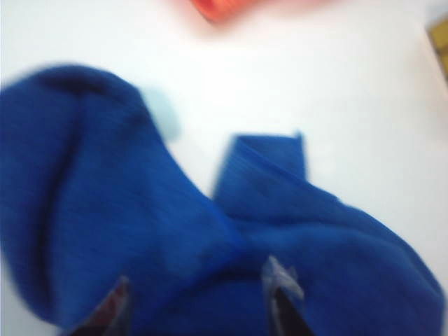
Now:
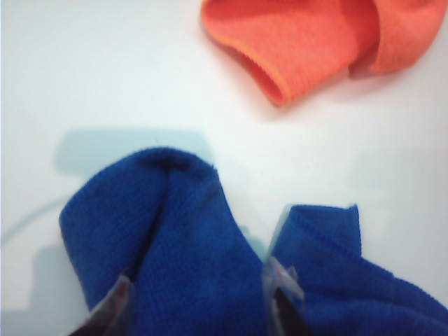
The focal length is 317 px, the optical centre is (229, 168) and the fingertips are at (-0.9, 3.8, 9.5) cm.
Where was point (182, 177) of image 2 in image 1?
[98, 100]
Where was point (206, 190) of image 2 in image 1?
[129, 116]
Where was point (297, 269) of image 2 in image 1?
[240, 199]
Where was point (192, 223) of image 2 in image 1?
[115, 153]
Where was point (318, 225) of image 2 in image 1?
[262, 152]
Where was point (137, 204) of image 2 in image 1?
[45, 132]
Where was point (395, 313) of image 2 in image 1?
[342, 236]
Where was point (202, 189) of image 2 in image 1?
[125, 114]
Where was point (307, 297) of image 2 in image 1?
[252, 225]
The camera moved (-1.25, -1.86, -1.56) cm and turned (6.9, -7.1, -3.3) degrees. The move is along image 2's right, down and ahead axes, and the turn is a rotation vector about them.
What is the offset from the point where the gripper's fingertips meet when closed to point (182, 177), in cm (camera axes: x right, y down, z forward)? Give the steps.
Match in image 1: (98, 100)
Lens distortion: small
With the camera's turn undone = (98, 100) rotated by (-6.9, 7.1, 3.3) degrees = (147, 135)
Disparity in y = 135 − 177 = -42 px
Pixels from centre = 135 − 168 = -33 px
Depth = (focal length × move down − pixels from centre × move ahead) / disparity = (317 × (-1.86) − (-33) × (-1.56)) / (-42) = (-589.62 − 51.48) / (-42) = -641.1 / (-42) = 15.3 cm
Right of the camera = (x − centre x) × depth / focal length = (182 − 229) × 15.3 / 317 = -2.3 cm
Down from the camera = (y − centre y) × depth / focal length = (177 − 168) × 15.3 / 317 = 0.4 cm
Offset = (right, down, depth) − fingertips = (-2.3, 0.4, 15.3) − (-0.9, 3.8, 9.5) = (-1.4, -3.4, 5.8) cm
If I closed now, would that point be between the fingertips? no
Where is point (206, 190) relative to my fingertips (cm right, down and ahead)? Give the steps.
Match in image 1: (129, 116)
Lens distortion: small
With the camera's turn undone = (129, 116) rotated by (-6.9, 7.1, 3.3) degrees = (174, 151)
Disparity in y = 151 − 190 = -39 px
Pixels from centre = 151 − 168 = -17 px
Depth = (focal length × move down − pixels from centre × move ahead) / disparity = (317 × (-1.86) − (-17) × (-1.56)) / (-39) = (-589.62 − 26.52) / (-39) = -616.14 / (-39) = 15.8 cm
Right of the camera = (x − centre x) × depth / focal length = (206 − 229) × 15.8 / 317 = -1.1 cm
Down from the camera = (y − centre y) × depth / focal length = (190 − 168) × 15.8 / 317 = 1.1 cm
Offset = (right, down, depth) − fingertips = (-1.1, 1.1, 15.8) − (-0.9, 3.8, 9.5) = (-0.2, -2.7, 6.3) cm
If I closed now, would that point be between the fingertips? no
